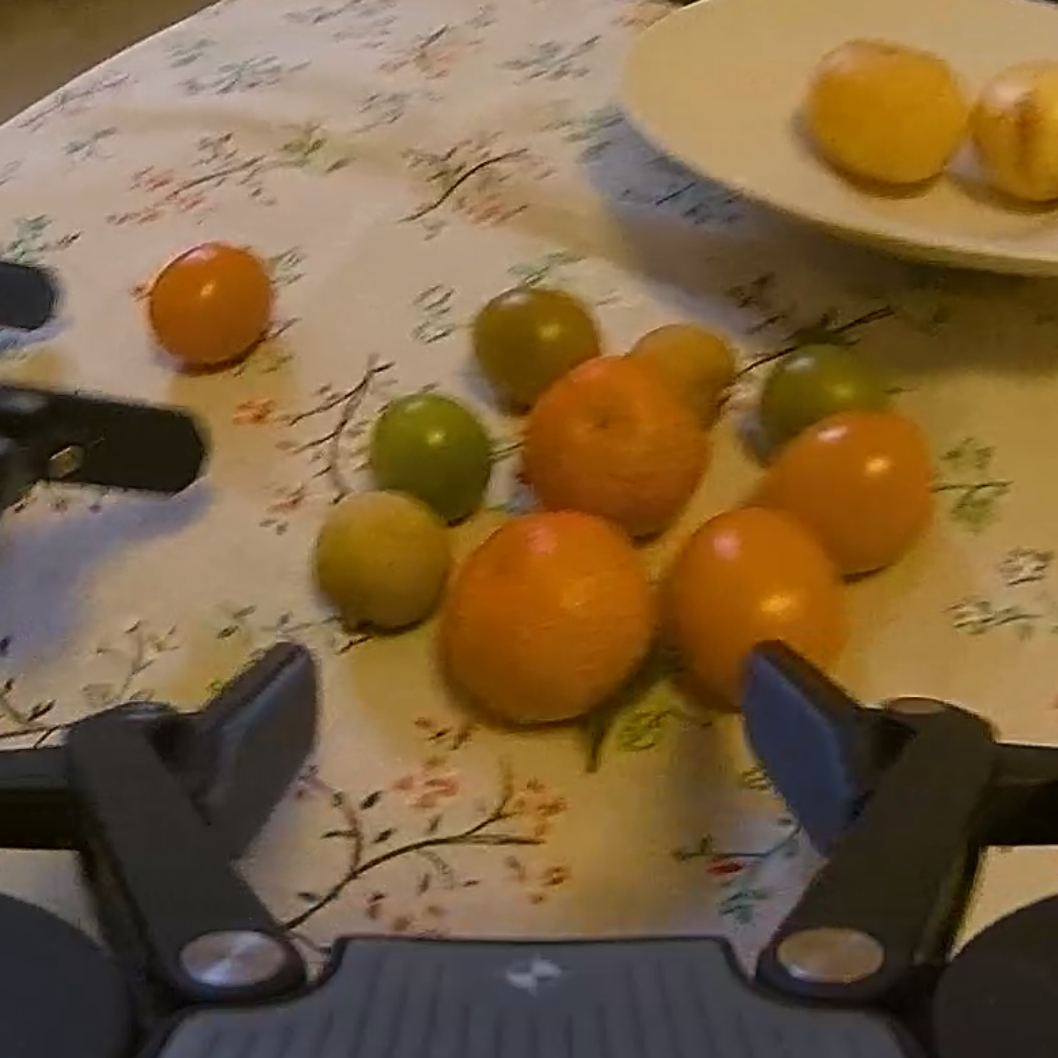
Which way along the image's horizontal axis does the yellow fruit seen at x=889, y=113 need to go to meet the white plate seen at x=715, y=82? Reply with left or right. left
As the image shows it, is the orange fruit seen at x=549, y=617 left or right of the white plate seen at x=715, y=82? left
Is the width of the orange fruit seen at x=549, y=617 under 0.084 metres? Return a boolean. True
